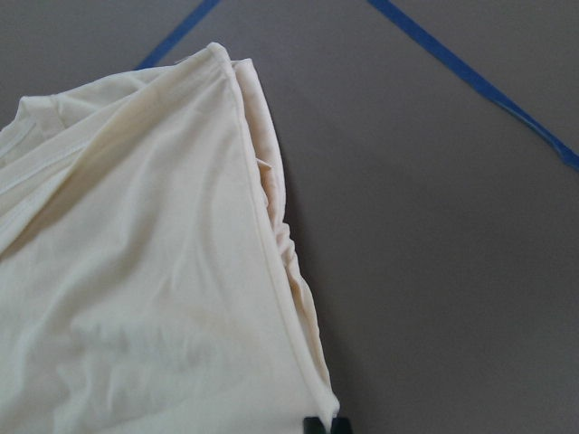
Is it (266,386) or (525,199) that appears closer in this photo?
(266,386)

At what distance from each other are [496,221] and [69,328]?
10.82 inches

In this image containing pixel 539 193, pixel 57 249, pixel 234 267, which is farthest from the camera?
pixel 57 249

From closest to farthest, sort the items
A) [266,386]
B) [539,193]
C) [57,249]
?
[266,386]
[539,193]
[57,249]

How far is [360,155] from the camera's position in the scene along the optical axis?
277 millimetres

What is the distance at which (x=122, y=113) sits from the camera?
0.910ft

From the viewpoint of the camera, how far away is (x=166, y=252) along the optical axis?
0.258m

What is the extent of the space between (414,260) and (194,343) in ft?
0.466

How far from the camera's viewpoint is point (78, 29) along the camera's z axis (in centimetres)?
32.1

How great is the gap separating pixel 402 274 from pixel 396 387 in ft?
0.225

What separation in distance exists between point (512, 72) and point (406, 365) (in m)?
0.199

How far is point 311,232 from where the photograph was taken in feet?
0.903

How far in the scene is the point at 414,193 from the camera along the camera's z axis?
0.269 m

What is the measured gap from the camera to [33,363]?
0.263 metres

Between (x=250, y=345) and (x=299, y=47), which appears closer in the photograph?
(x=250, y=345)

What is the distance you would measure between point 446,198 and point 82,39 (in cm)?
29.2

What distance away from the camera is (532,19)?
0.896 feet

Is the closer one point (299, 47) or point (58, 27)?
point (299, 47)

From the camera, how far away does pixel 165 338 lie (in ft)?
0.791

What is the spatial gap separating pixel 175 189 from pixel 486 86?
21.2cm

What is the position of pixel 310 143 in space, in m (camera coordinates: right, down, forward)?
(0.014, -0.049, 0.283)

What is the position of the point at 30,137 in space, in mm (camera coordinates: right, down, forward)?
(-187, -56, 299)

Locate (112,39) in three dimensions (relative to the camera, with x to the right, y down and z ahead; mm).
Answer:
(-135, -133, 316)
